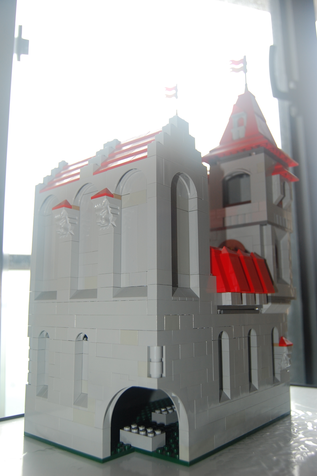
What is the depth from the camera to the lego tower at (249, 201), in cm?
42.7
